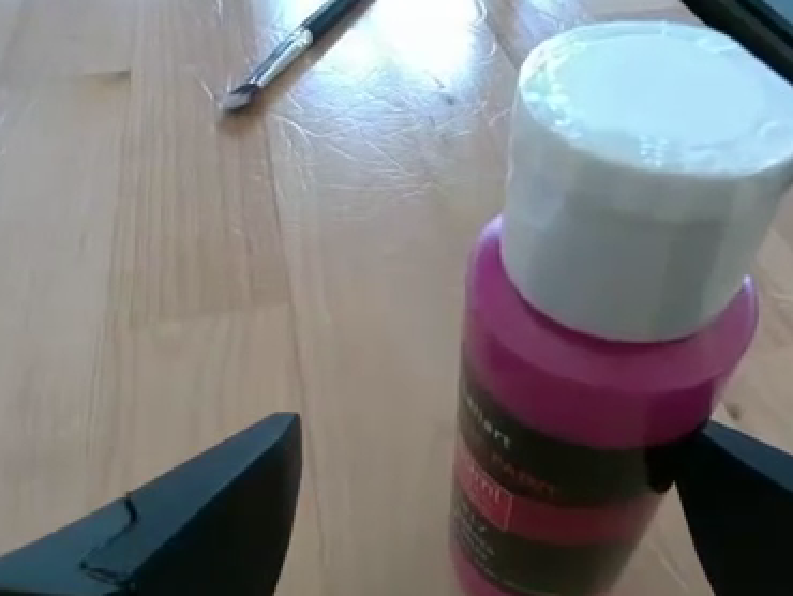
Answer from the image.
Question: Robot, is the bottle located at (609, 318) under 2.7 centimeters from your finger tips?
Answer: No

